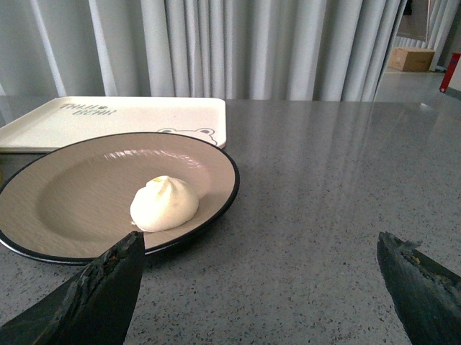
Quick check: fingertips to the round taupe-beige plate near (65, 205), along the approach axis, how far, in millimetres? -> around 155 millimetres
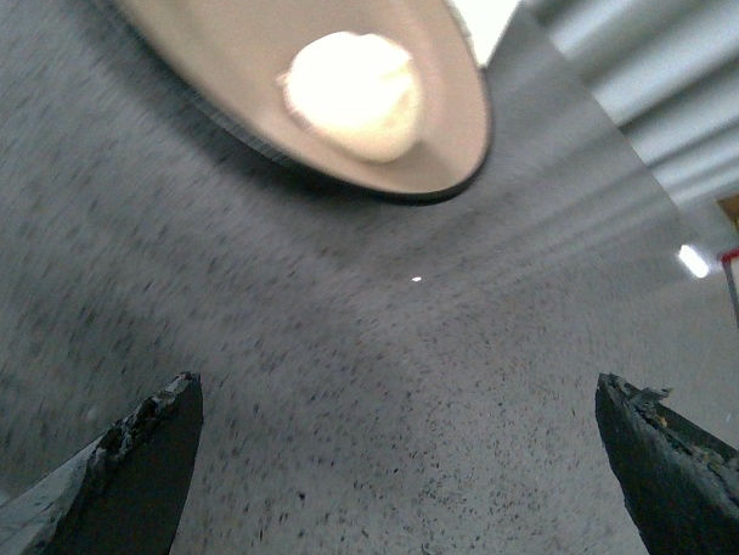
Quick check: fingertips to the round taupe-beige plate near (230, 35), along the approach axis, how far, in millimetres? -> around 169 millimetres
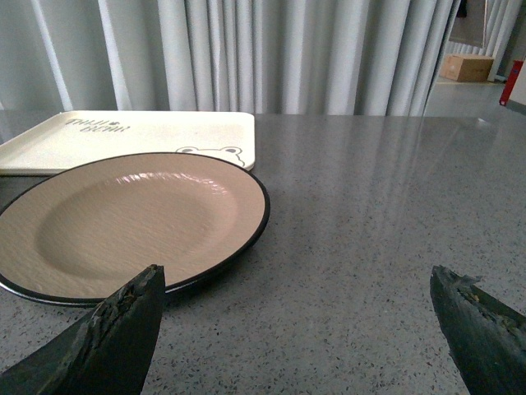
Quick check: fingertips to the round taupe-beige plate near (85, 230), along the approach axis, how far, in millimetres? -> around 166 millimetres
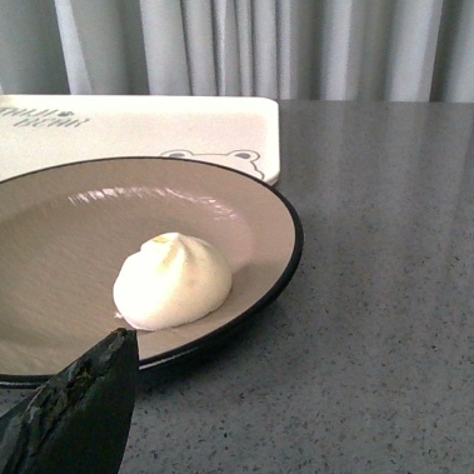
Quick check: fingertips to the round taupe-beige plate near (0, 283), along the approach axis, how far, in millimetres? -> around 155 millimetres
